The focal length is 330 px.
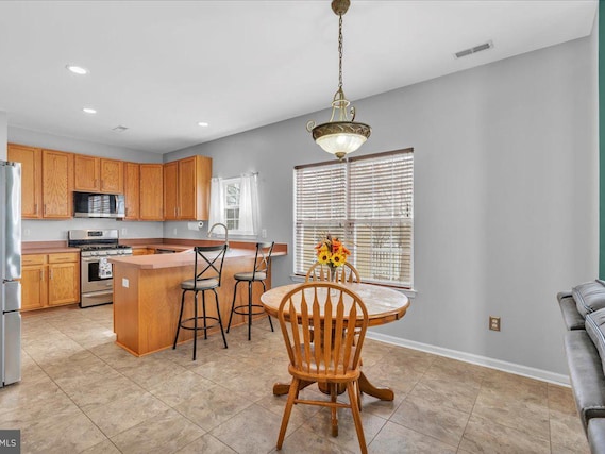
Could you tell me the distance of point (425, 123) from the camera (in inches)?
127

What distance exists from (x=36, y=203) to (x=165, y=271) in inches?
112

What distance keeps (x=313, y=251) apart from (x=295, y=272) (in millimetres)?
390

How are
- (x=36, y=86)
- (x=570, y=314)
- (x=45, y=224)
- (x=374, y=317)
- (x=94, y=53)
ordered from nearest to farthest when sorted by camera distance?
(x=570, y=314)
(x=374, y=317)
(x=94, y=53)
(x=36, y=86)
(x=45, y=224)

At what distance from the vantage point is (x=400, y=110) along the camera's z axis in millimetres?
3374

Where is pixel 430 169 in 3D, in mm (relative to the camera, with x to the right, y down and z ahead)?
(1210, -547, 3197)

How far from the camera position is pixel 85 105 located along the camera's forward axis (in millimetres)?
3706

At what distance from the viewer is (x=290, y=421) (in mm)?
2048

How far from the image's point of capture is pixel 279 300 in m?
2.12

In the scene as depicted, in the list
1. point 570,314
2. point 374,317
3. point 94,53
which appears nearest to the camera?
point 570,314

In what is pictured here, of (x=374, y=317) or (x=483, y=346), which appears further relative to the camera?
(x=483, y=346)

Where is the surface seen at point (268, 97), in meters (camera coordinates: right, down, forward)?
(-0.37, -1.41, 3.55)

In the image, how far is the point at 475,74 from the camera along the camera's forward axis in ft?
9.73

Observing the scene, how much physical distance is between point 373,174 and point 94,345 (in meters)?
3.40

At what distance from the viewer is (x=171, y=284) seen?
129 inches

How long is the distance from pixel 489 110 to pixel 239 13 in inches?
86.3

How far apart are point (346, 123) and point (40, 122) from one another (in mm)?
4511

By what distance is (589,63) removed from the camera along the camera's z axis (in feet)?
8.29

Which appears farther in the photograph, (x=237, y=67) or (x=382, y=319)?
(x=237, y=67)

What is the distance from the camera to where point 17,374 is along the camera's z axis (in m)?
2.39

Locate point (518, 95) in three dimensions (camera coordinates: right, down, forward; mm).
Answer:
(1767, -1083, 2790)

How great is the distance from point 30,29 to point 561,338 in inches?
180
